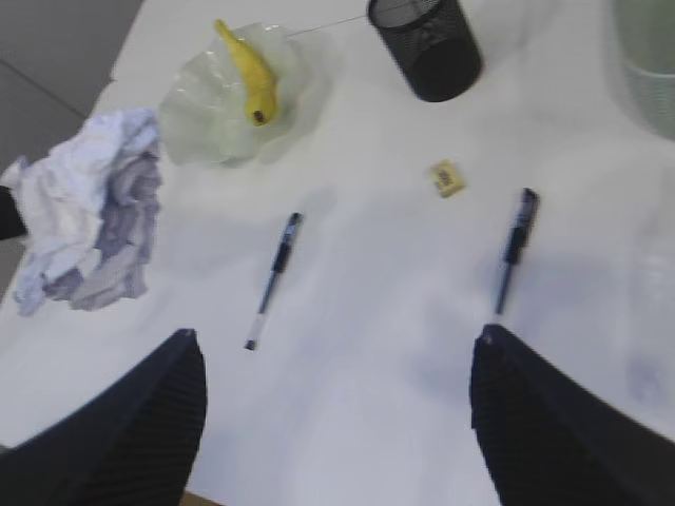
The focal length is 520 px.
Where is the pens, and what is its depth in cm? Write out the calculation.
Position in the image: (275, 276)
Endpoints: (247, 349), (298, 213)
Apparent size = sqrt((298 - 247)^2 + (349 - 213)^2) = 145 px
Real size: about 15.1 cm
Distance = focal length * real size / apparent size = 520 * 15.1 / 145 = 54.2 cm
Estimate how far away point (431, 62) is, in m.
0.490
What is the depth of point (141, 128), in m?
0.234
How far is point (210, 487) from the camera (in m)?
0.476
